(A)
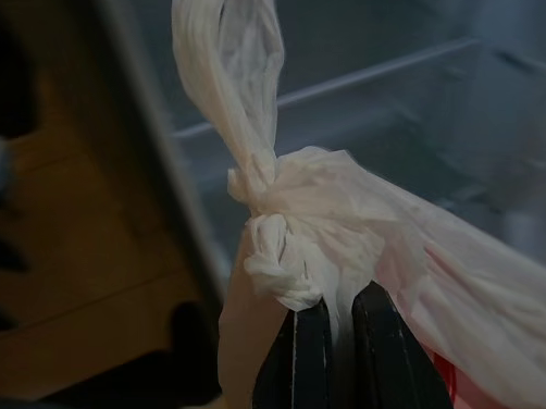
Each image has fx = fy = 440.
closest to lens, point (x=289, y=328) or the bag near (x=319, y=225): Point (x=289, y=328)
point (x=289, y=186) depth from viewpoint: 11.3 cm
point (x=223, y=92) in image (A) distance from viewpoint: 11.9 cm
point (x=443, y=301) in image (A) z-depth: 11.9 cm
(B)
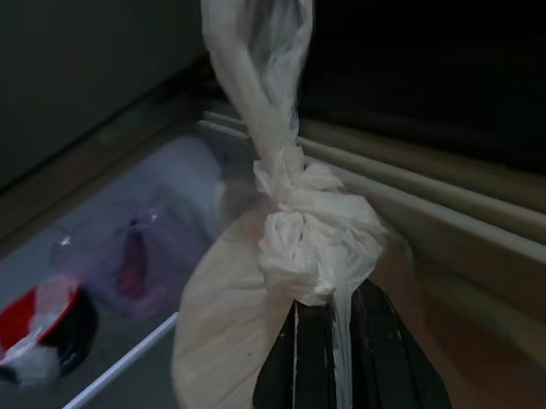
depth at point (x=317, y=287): 9.0 cm
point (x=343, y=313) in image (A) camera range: 8.9 cm
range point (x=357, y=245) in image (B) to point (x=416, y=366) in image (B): 3.0 cm
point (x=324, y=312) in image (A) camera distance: 8.1 cm
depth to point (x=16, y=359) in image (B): 38.3 cm
